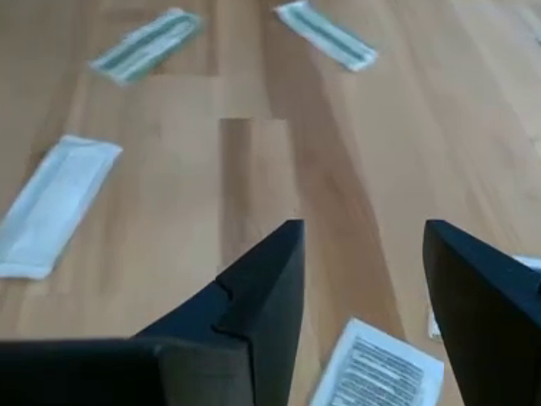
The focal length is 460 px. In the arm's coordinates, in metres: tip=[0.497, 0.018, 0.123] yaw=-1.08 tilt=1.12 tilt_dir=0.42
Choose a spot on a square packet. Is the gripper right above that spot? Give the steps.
Square packet: at (366, 368)
Going straight down, the gripper lands at: (311, 397)
Gap right in the image ≈ 0.025 m
Gap up in the image ≈ 0.014 m
Image right, in the arm's axes = (cos(yaw), sin(yaw)) = (cos(-1.08), sin(-1.08)) = (0.471, -0.882)
Image up, in the arm's axes = (-sin(yaw), cos(yaw)) = (0.882, 0.471)
Move = gap right * image right + gap up * image up = 0.025 * (0.471, -0.882) + 0.014 * (0.882, 0.471) = (0.024, -0.015) m
Goal = tip + move = (0.497, 0.018) + (0.024, -0.015) = (0.521, 0.003) m
Length of the move = sqrt(0.024^2 + (-0.015)^2) = 0.028 m
Lined up (within 0.02 m)? 0.028 >= 0.02, so no
